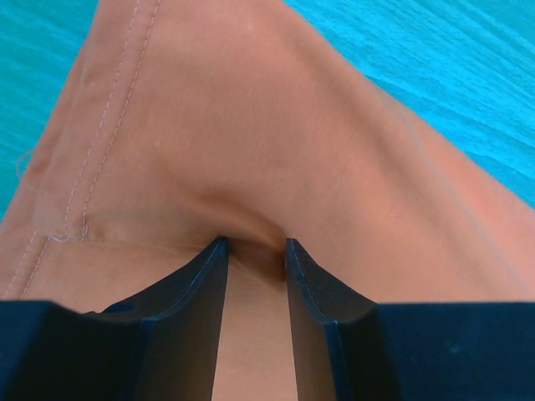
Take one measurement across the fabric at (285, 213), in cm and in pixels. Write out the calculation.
Physical size ≈ 15.0 cm
Opposite edges: (219, 353), (355, 70)
Size in pixels = sqrt((355 - 219)^2 + (353 - 70)^2) = 314 px
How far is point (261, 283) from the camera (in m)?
0.160
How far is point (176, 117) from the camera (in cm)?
13.7
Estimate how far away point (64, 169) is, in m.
0.134
